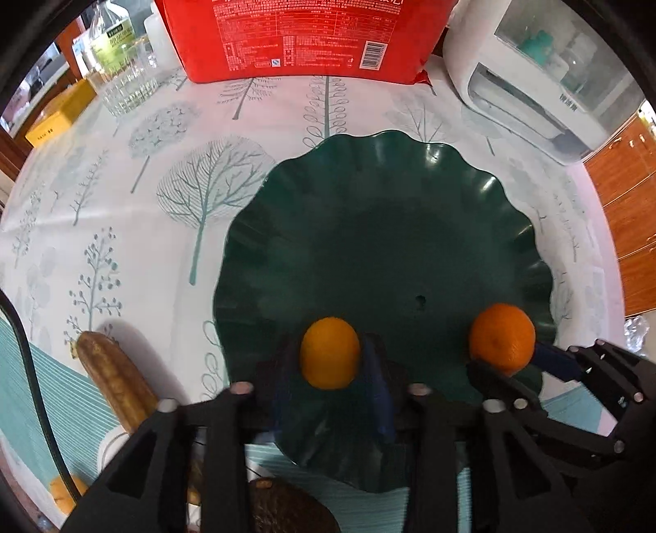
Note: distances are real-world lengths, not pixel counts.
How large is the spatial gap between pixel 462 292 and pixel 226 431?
16.1 centimetres

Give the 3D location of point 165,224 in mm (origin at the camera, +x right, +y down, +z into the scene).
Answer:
(-122, -40, 159)

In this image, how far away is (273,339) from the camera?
0.133 meters

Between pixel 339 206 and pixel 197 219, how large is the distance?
0.102 meters

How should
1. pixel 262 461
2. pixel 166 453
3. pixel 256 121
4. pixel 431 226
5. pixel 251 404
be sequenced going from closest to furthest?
pixel 166 453
pixel 251 404
pixel 262 461
pixel 431 226
pixel 256 121

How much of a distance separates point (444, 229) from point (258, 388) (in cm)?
15.8

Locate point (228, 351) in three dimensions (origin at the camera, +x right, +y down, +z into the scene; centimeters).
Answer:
(-5.1, 3.8, 11.9)

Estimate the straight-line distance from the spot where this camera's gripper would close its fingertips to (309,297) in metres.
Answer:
0.030

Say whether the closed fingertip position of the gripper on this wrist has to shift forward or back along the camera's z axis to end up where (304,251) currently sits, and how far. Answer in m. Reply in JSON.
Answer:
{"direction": "forward", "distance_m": 0.019}

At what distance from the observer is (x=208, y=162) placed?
17.5cm

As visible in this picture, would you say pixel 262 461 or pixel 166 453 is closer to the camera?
pixel 166 453

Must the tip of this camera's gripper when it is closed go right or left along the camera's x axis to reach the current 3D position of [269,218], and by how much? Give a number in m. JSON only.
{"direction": "left", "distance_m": 0.033}

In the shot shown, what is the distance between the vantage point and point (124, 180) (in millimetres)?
166

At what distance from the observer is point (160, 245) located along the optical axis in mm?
155

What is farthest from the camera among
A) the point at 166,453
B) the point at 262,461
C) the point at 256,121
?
the point at 256,121

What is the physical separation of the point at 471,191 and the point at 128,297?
0.901 feet

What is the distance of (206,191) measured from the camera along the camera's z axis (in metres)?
0.168

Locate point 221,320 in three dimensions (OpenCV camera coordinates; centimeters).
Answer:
(-5.5, 2.2, 12.2)

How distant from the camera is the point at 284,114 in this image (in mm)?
194

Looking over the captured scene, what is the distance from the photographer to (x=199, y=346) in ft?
0.466

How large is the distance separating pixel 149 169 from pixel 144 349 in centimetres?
15.4

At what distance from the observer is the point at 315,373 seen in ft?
0.384

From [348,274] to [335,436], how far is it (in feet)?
0.317

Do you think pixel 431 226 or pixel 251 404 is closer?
pixel 251 404

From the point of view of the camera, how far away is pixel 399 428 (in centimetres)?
6.2

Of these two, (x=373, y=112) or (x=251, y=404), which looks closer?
(x=251, y=404)

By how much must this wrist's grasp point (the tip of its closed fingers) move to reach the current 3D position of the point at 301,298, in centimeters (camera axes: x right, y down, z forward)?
(-1.4, -2.3, 1.4)
